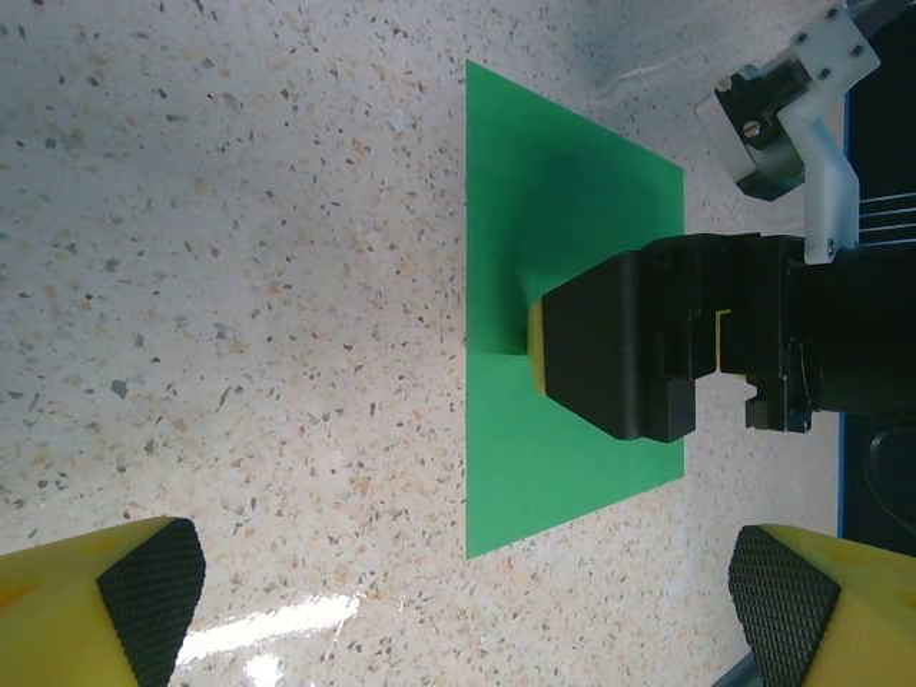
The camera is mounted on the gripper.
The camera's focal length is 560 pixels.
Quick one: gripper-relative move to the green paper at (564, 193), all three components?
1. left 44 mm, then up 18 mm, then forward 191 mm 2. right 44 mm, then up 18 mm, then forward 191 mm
2
